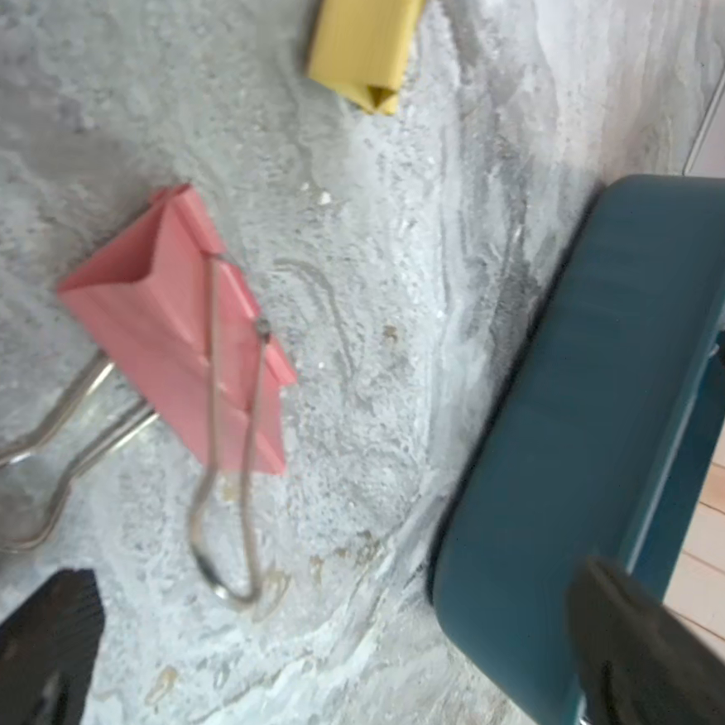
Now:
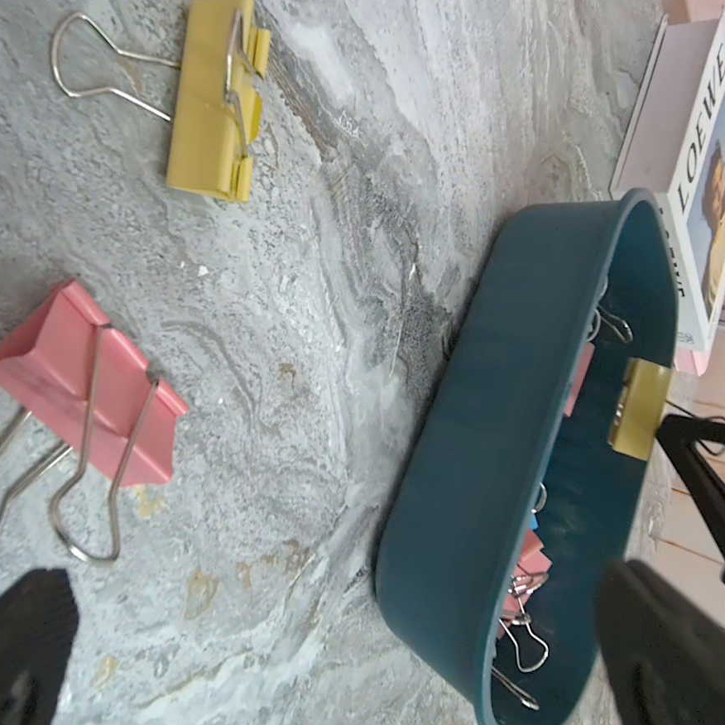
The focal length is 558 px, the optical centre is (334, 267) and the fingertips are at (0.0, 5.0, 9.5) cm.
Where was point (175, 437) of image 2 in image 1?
[279, 410]
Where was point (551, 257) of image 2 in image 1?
[672, 235]
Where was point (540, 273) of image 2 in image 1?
[655, 251]
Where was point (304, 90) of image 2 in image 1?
out of view
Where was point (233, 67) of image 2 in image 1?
out of view
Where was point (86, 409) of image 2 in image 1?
[209, 371]
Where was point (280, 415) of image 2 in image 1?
[375, 388]
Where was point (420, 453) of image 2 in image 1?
[494, 440]
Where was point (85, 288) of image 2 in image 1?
[198, 200]
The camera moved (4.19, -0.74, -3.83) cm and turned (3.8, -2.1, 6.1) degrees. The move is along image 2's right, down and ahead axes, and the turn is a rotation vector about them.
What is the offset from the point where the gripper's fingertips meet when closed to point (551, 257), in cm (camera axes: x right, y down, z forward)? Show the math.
Match in image 1: (672, 235)
Lens distortion: small
With the camera's turn undone = (672, 235) rotated by (-3.8, 2.1, -6.1) degrees = (696, 234)
Shift in x = 696 - 551 = 145 px
Pixels from centre = 696 - 334 = 362 px
Depth = (focal length * move right - pixels from centre * move ahead) / shift = (558 * 4.19 - 362 * (-3.83)) / 145 = (2338.02 - (-1386.46)) / 145 = 3724.48 / 145 = 25.7 cm
Right of the camera = (x - centre x) * depth / focal length = (551 - 334) * 25.7 / 558 = 10.0 cm
Down from the camera = (y - centre y) * depth / focal length = (257 - 267) * 25.7 / 558 = -0.5 cm
Offset = (right, down, depth) - fingertips = (10.0, -0.5, 25.7) - (0.0, 5.0, 9.5) = (10.0, -5.5, 16.2) cm
Would closing now pinch that exact spot? no
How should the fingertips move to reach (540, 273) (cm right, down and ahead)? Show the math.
Match in image 1: (655, 251)
Lens distortion: small
With the camera's turn undone = (655, 251) rotated by (-3.8, 2.1, -6.1) degrees = (681, 252)
Shift in x = 681 - 540 = 141 px
Pixels from centre = 681 - 334 = 347 px
Depth = (focal length * move right - pixels from centre * move ahead) / shift = (558 * 4.19 - 347 * (-3.83)) / 141 = (2338.02 - (-1329.01)) / 141 = 3667.03 / 141 = 26.0 cm
Right of the camera = (x - centre x) * depth / focal length = (540 - 334) * 26.0 / 558 = 9.6 cm
Down from the camera = (y - centre y) * depth / focal length = (273 - 267) * 26.0 / 558 = 0.3 cm
Offset = (right, down, depth) - fingertips = (9.6, 0.3, 26.0) - (0.0, 5.0, 9.5) = (9.6, -4.7, 16.5) cm
Would closing now pinch that exact spot? no
